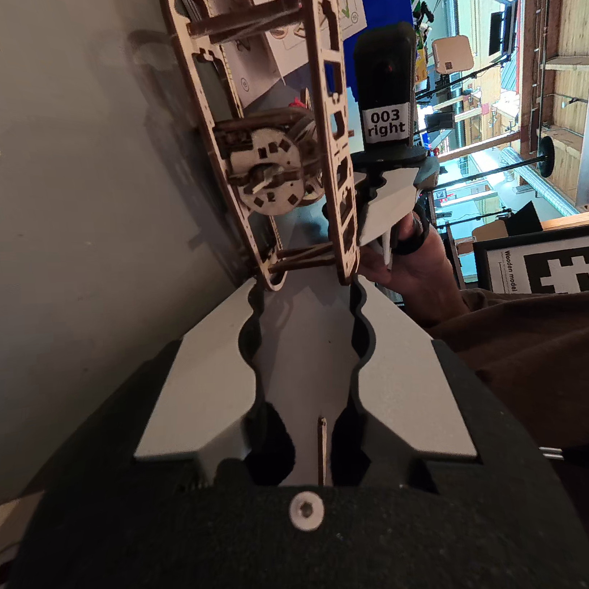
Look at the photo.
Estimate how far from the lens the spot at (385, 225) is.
roughly 17.5 centimetres
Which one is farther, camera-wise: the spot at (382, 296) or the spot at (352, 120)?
the spot at (352, 120)
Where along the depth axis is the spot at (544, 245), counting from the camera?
roughly 58.7 centimetres
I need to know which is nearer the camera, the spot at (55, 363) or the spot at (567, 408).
the spot at (55, 363)
